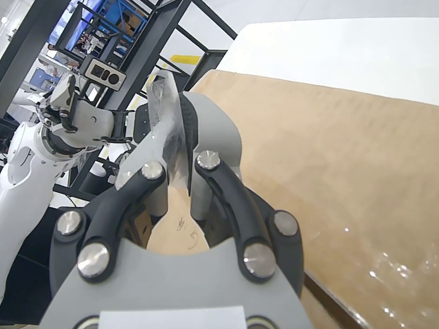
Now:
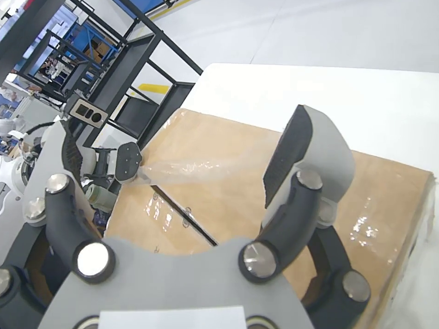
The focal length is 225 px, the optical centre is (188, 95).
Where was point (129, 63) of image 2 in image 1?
[158, 30]
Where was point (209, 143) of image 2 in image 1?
[246, 104]
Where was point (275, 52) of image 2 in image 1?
[319, 13]
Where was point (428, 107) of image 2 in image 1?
out of view
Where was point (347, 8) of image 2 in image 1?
out of view
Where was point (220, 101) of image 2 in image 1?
[257, 65]
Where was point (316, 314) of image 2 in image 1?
on the gripper
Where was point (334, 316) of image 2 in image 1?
on the gripper
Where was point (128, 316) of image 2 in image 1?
on the gripper
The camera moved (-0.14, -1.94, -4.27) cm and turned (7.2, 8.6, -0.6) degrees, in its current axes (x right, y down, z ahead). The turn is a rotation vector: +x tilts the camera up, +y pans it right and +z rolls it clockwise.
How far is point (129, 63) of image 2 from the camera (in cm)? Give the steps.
Match in image 1: (158, 30)
Lens distortion: small
Without the rotation = (158, 30) rotated by (-7.2, -8.6, 0.6) degrees = (125, 58)
Disparity in y = 58 - 63 = -5 px, too small to triangulate
Depth ≈ 86.1 cm
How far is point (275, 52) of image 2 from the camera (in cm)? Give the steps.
Match in image 1: (319, 13)
Lens distortion: too large to triangulate
Depth ≈ 147.9 cm
